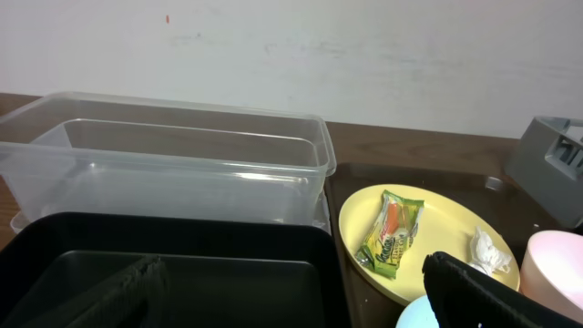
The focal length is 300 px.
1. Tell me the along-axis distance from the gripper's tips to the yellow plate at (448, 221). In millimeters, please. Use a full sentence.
In the gripper's forward direction, the gap from the tips to the yellow plate at (448, 221) measures 230 millimeters.
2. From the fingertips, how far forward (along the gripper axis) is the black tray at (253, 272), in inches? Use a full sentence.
Moving straight along its axis, the tool tip reaches the level of the black tray at (253, 272) after 5.3 inches.
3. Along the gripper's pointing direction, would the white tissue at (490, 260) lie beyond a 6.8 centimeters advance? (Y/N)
Y.
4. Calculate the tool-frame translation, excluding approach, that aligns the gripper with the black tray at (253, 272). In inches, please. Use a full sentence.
The sideways and vertical offset from the gripper's axis to the black tray at (253, 272) is 1.5 inches left and 5.6 inches down.
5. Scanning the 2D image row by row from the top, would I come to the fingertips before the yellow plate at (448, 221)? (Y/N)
N.
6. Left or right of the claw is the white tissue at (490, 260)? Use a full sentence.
Relative to my fingers, the white tissue at (490, 260) is on my right.
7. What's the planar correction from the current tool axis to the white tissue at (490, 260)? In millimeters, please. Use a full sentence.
Aligning the claw with the white tissue at (490, 260) in the gripper's frame takes 197 millimeters right and 143 millimeters down.
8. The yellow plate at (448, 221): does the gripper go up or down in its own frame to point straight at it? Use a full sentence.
In the tool frame, pointing straight at the yellow plate at (448, 221) requires the gripper to move down.
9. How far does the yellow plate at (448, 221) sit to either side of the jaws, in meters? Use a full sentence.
Relative to the jaws, the side-to-side position of the yellow plate at (448, 221) is 0.194 meters right.
